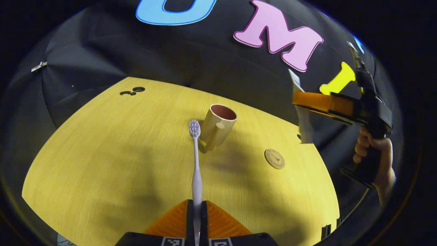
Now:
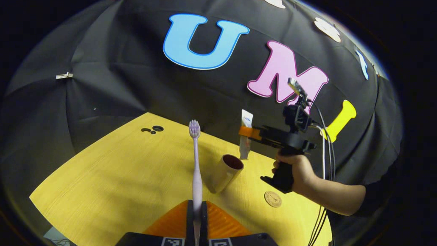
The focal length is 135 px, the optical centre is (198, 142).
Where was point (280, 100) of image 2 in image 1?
[273, 50]
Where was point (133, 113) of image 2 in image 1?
[113, 80]
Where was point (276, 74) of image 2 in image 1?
[266, 27]
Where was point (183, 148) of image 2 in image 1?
[168, 103]
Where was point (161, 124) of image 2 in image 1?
[142, 85]
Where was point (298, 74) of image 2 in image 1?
[289, 29]
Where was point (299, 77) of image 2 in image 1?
[291, 32]
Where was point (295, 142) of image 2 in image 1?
moved
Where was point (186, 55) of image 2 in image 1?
[161, 15]
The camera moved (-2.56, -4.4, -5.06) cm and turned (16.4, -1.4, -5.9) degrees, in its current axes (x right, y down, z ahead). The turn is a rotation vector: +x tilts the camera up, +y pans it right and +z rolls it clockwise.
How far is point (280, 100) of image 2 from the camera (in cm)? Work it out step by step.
In image 1: (273, 50)
Lens distortion: too large to triangulate
Depth by eye: about 49.4 cm
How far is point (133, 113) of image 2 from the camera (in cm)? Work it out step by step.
In image 1: (113, 80)
Lens distortion: too large to triangulate
Depth by eye: about 66.0 cm
